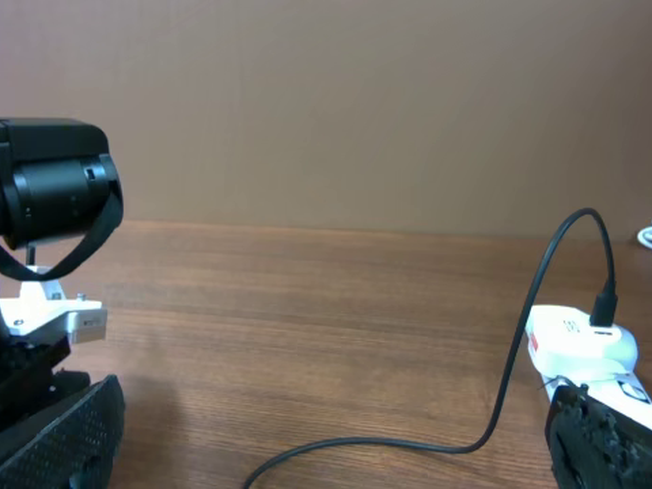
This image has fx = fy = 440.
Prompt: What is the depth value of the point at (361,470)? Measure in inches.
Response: 11.4 in

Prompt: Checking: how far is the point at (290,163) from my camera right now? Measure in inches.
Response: 24.5 in

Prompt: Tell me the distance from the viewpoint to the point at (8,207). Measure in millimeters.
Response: 219 mm

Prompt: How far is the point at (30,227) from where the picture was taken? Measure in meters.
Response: 0.228 m

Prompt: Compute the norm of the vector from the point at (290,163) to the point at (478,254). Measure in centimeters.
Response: 28.4 cm

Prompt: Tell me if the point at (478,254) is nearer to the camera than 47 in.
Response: yep

